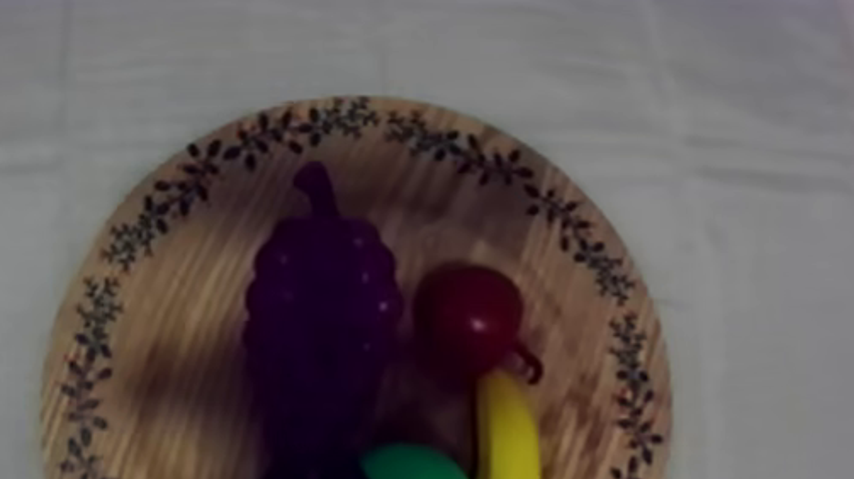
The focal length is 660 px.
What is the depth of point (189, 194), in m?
0.298
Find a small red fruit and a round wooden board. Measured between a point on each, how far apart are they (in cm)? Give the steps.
Small red fruit: at (469, 299), depth ≈ 27.3 cm
Round wooden board: at (151, 447), depth ≈ 28.8 cm
Gap across the image ≈ 15.4 cm
Depth gap = 28.8 - 27.3 = 1.5 cm
Total distance = sqrt(gap across the image^2 + depth gap^2) = sqrt(15.4^2 + 1.5^2) = 15.5 cm
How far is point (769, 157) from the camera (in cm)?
33.7
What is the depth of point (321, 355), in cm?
26.0
